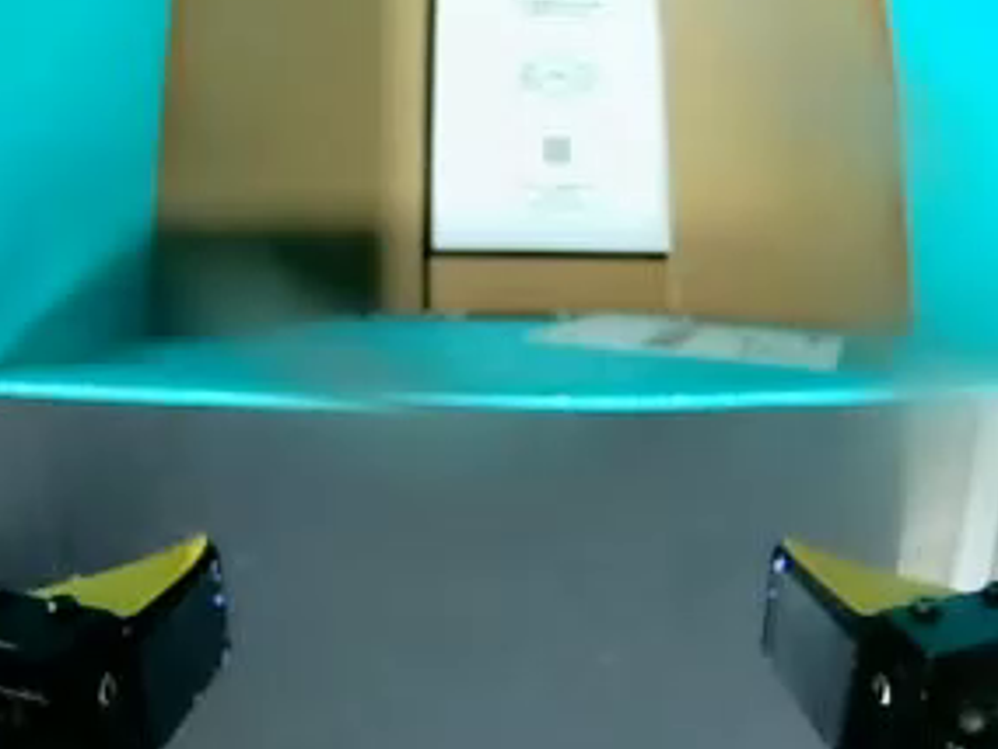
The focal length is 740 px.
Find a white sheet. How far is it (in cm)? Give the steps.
Pixel: (551, 96)
Edges: (431, 91), (662, 95)
Size in the image = √((662 - 431)² + (95 - 91)²) = 231 px
Real size ≈ 11.2 cm
Depth = focal length × real size / size in the image = 740 × 11.2 / 231 = 35.9 cm
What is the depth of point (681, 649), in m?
0.352
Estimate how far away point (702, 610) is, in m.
0.352
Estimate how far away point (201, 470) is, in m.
0.347
